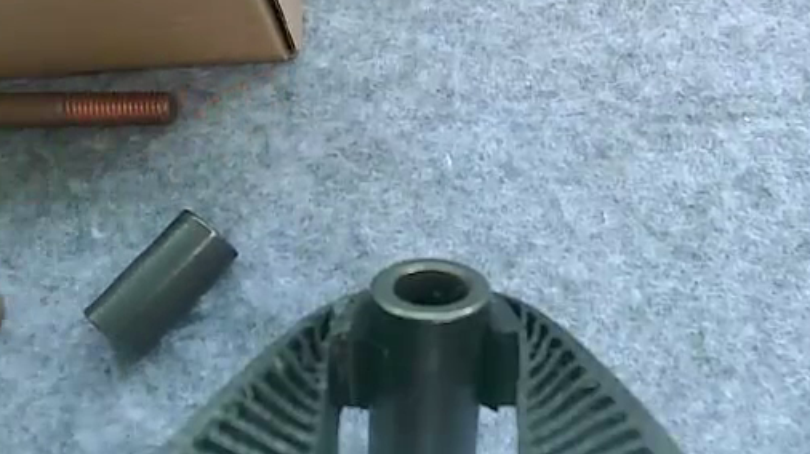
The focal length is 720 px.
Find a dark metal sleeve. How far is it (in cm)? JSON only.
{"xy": [178, 267], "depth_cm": 17.8}
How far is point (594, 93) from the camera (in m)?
0.21
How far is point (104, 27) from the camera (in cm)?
18.9
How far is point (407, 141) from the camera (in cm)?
20.8
